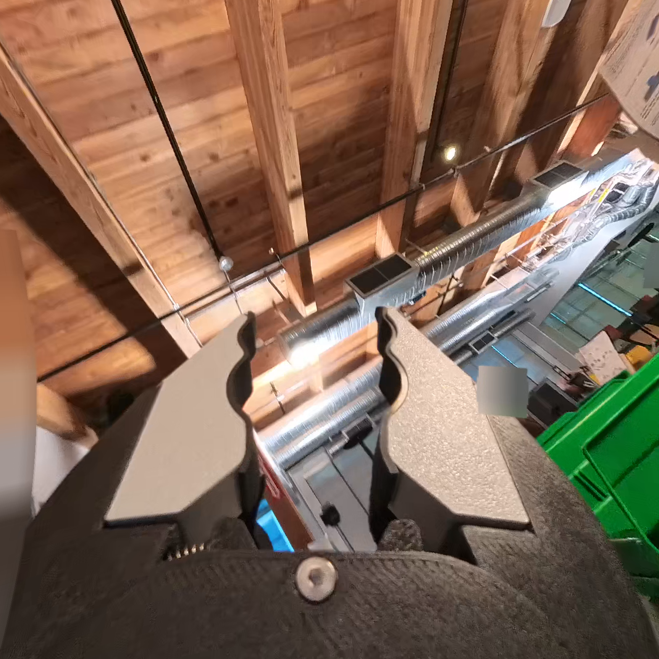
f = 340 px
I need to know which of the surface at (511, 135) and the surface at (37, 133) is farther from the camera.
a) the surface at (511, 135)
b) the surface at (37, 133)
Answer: a)
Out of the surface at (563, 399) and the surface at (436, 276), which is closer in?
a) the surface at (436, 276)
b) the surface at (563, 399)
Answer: b)
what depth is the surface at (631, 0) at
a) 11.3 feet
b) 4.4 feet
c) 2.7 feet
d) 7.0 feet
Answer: a)
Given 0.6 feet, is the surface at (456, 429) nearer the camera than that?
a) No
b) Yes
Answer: b)
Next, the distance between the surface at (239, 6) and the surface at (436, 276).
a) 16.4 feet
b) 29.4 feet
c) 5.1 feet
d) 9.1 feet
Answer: d)
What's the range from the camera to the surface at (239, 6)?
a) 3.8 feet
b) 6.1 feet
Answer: b)
